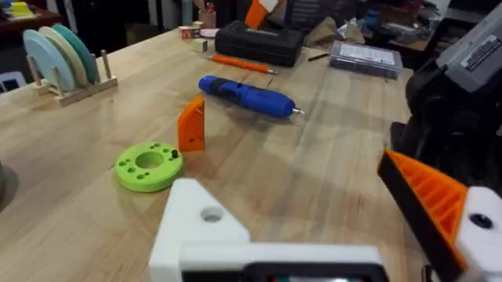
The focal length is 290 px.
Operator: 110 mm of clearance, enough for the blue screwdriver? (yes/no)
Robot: Yes
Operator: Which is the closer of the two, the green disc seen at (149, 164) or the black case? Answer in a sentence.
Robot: Of the green disc seen at (149, 164) and the black case, the shallower in depth is the green disc.
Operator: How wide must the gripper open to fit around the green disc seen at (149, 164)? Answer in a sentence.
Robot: The breadth of the green disc seen at (149, 164) is about 89 mm.
